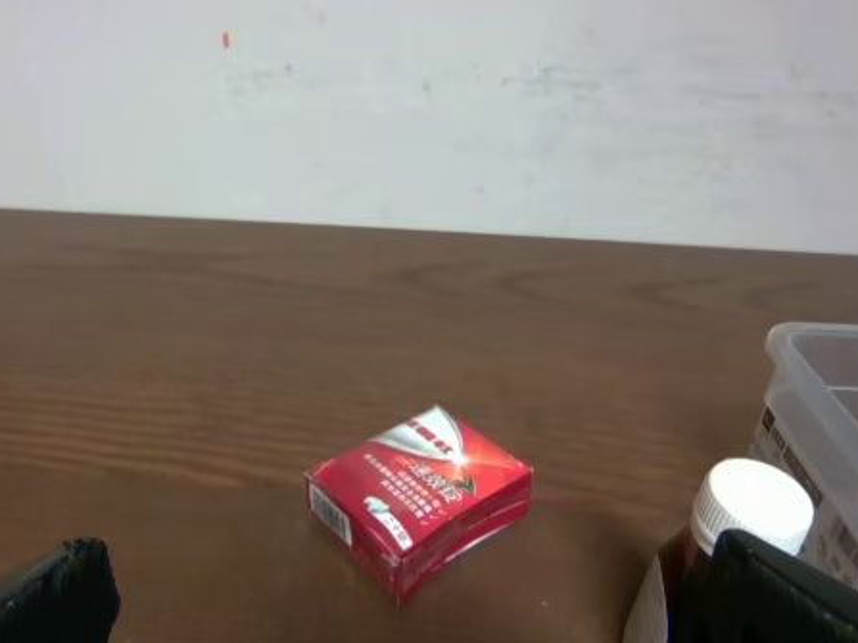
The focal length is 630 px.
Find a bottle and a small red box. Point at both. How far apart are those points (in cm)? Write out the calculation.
Bottle: pixel (751, 498), depth ≈ 18.3 cm
Small red box: pixel (419, 494), depth ≈ 28.0 cm
Gap across the image ≈ 9.7 cm
Depth gap = 28.0 - 18.3 = 9.7 cm
Straight-line distance = √(gap across the image² + depth gap²) = √(9.7² + 9.7²) = 13.7 cm
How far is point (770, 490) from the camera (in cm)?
18.6
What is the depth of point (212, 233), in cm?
61.5
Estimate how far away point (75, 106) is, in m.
0.606
